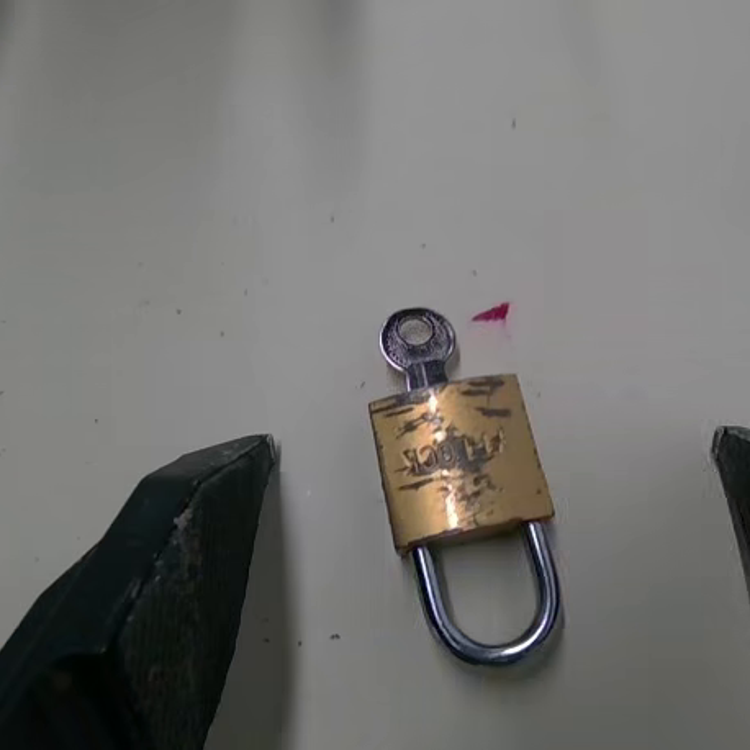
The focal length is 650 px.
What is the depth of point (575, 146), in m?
0.130
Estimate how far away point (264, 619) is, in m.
0.094
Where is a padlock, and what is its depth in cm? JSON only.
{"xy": [462, 475], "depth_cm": 9.2}
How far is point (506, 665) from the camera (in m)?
0.089
